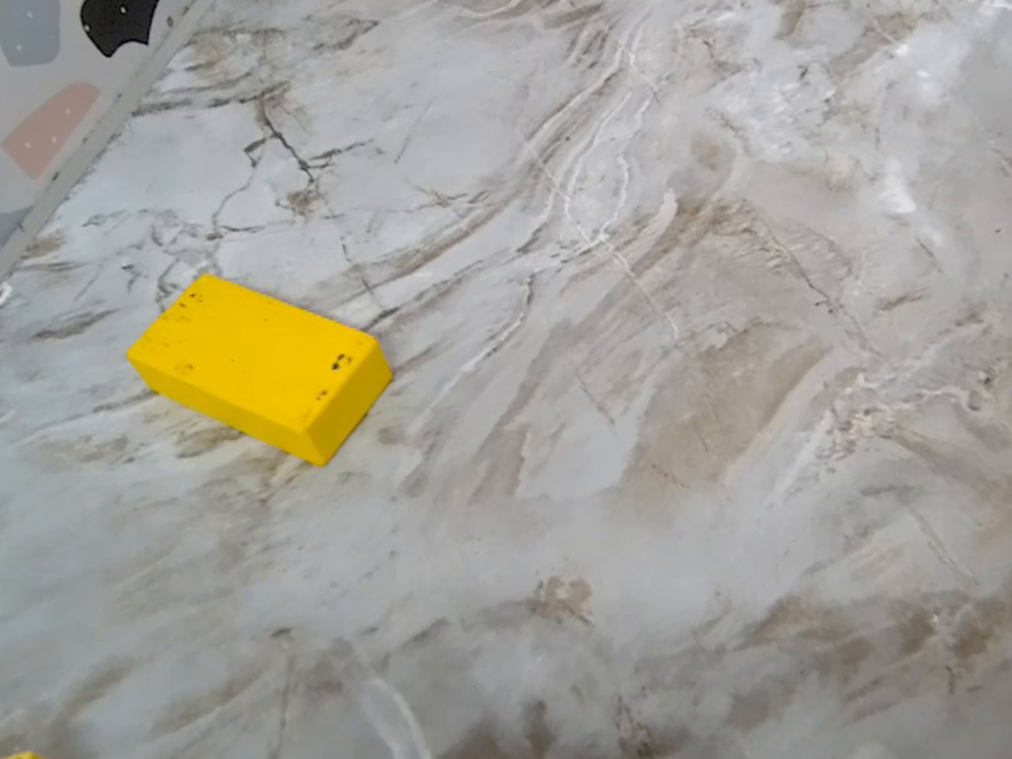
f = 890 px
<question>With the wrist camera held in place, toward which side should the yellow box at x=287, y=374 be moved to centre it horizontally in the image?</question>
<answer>right</answer>
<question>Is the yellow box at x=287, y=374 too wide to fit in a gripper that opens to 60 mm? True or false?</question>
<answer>false</answer>
